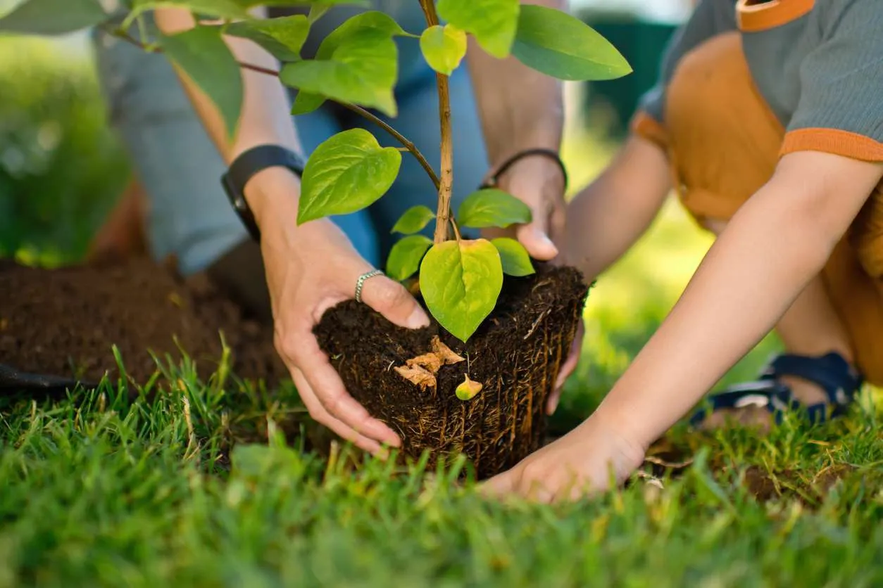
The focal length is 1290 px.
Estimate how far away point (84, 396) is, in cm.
82.3
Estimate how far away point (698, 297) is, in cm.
77.5
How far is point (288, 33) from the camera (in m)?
0.704
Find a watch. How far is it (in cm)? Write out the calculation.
Pixel: (249, 170)
Endpoints: (233, 209), (279, 145)
Apparent size = √((279 - 233)² + (209 - 145)²) = 79 px
Real size ≈ 5.3 cm
Depth = focal length · real size / apparent size = 1290 · 5.3 / 79 = 86.5 cm
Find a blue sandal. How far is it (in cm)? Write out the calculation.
Pixel: (781, 395)
Endpoints: (690, 420), (861, 378)
Apparent size = √((861 - 690)² + (420 - 378)²) = 176 px
Real size ≈ 13.6 cm
Depth = focal length · real size / apparent size = 1290 · 13.6 / 176 = 99.7 cm
